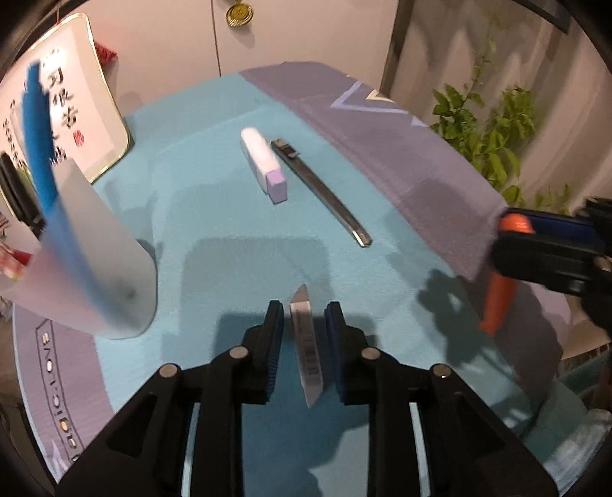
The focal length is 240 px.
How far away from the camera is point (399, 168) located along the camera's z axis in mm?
198

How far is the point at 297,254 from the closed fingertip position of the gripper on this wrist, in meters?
0.038

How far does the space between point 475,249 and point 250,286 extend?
177mm

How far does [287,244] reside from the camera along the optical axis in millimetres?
153

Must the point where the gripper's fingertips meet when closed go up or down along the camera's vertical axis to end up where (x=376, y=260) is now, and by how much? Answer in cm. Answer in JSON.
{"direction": "up", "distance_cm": 2.8}

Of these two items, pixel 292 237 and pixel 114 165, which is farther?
pixel 114 165

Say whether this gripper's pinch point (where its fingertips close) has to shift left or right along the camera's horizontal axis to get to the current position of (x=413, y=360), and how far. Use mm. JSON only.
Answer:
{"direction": "right", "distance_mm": 64}

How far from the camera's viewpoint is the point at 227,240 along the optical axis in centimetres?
15.3

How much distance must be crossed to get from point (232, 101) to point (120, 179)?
6.71 inches

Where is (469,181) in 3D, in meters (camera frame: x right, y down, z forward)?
(0.175, -0.074, 0.201)

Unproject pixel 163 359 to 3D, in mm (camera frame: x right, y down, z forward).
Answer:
(-87, 66, 111)

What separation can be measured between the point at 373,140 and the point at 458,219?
11.6 centimetres

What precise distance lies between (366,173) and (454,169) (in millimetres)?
112

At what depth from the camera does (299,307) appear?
122 millimetres

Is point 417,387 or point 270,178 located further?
point 270,178

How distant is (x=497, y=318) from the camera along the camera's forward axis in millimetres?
81

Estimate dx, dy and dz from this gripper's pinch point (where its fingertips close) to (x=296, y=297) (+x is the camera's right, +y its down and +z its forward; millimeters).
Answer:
(-6, -8, -2)

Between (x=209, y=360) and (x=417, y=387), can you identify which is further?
(x=209, y=360)

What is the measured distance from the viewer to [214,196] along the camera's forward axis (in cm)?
17.1

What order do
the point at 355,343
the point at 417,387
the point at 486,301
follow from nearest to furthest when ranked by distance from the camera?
the point at 417,387, the point at 355,343, the point at 486,301

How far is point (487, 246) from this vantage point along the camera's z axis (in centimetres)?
16.1

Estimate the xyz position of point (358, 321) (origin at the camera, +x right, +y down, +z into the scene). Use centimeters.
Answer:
(3.0, 4.2, 13.1)

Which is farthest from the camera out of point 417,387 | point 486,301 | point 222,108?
point 222,108

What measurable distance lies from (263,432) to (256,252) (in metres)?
0.111

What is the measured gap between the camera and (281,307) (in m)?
0.117

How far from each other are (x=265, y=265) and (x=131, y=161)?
0.207 m

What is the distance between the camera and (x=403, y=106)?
28.42 inches
